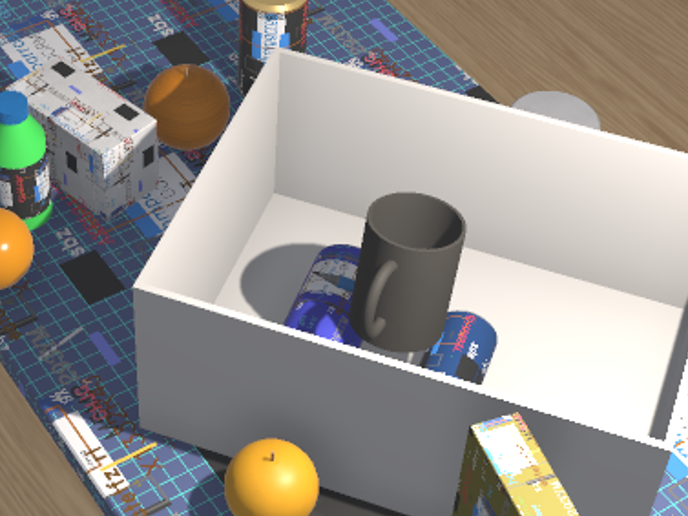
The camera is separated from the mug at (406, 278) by 1.24 m.
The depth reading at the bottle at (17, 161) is 1.40 m.
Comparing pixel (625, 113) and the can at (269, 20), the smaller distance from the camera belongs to the can at (269, 20).
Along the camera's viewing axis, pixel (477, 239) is 1.46 m out.
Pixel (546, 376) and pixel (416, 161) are 0.22 m apart.
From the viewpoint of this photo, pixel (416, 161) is 1.42 m away.
